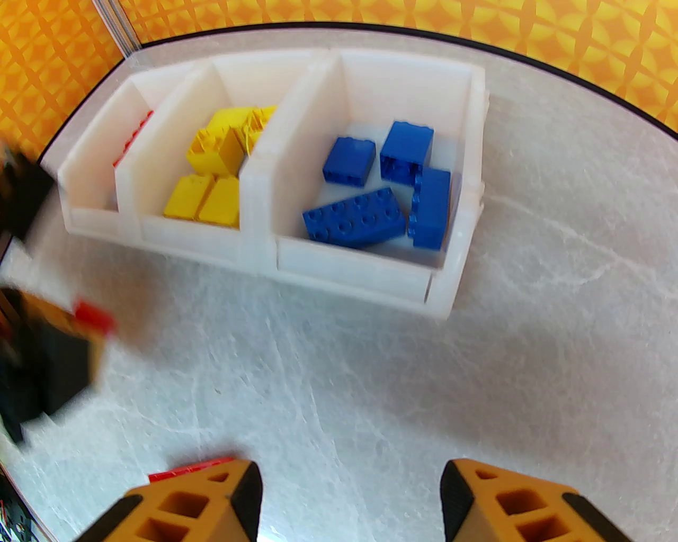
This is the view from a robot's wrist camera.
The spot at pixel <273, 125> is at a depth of 20.2 cm.
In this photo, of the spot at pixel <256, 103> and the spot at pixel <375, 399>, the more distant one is the spot at pixel <256, 103>.
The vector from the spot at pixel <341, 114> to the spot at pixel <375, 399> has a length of 21.9 cm.
